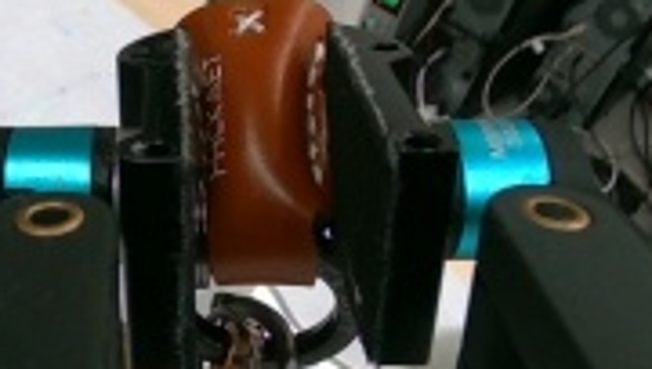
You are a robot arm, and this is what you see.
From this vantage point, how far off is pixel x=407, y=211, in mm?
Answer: It's 87 mm away.
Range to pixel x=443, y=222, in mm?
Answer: The camera is 88 mm from pixel x=443, y=222.
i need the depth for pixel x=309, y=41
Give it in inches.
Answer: Estimated at 4.3 in.
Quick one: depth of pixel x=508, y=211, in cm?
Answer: That's 7.9 cm.
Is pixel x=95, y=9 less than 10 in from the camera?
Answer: nope
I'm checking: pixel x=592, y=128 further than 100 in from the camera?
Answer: nope
